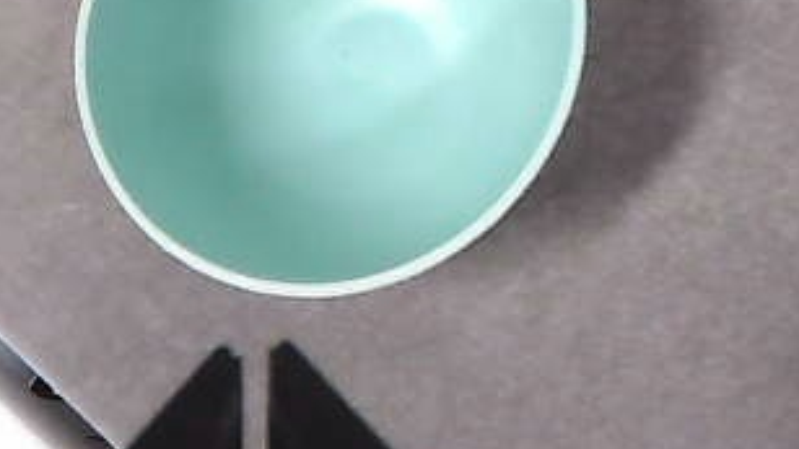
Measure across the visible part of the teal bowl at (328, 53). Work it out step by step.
True size ~ 12.4 cm
Edge pixels: (76, 41), (582, 41)
Size in pixels = 582 - 76 = 506 px
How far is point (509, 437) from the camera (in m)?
0.29
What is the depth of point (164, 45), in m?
0.32
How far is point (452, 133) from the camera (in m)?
0.31
